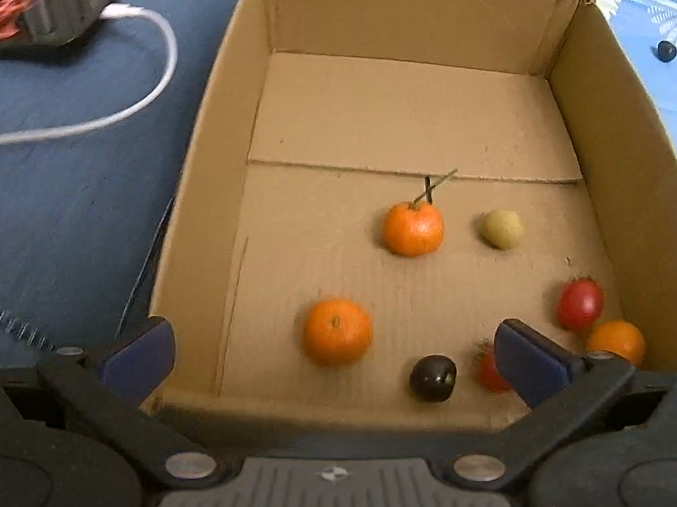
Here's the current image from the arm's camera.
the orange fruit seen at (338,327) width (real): 3.8 cm.
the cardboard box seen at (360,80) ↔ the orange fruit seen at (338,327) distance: 23.7 cm.
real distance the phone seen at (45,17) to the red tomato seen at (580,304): 37.3 cm.
